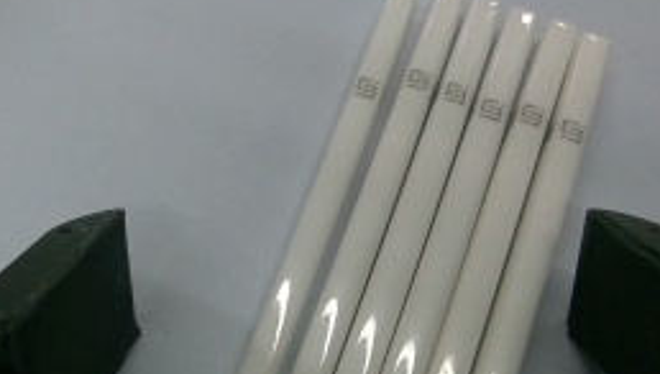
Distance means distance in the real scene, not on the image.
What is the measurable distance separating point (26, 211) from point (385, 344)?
0.248ft

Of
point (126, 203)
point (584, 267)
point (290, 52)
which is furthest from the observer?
point (290, 52)

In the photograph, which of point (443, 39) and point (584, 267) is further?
point (443, 39)

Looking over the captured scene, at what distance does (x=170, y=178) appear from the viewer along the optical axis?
11.5 cm

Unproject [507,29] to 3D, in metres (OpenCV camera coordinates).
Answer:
(0.041, -0.036, 0.130)

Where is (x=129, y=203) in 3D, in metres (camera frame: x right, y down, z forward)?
(-0.041, 0.003, 0.112)

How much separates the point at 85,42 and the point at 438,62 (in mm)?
83

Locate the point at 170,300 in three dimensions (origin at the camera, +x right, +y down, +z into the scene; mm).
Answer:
(-30, 21, 102)

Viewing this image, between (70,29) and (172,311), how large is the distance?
3.05 inches

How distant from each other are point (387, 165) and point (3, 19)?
4.02 inches

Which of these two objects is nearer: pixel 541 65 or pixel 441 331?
pixel 441 331

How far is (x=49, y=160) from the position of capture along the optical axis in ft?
0.380

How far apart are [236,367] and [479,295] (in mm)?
46

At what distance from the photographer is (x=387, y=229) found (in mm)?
106

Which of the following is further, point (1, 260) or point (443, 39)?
point (443, 39)

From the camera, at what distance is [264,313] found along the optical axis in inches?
3.82

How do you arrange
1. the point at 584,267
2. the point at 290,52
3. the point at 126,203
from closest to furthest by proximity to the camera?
the point at 584,267, the point at 126,203, the point at 290,52

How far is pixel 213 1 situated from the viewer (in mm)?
140

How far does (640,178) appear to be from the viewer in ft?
0.391

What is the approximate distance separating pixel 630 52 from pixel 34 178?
0.453 ft

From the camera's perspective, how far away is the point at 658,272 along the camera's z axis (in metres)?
0.071

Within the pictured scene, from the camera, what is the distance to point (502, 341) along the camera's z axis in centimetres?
9.8

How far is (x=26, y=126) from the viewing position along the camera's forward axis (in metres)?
0.120
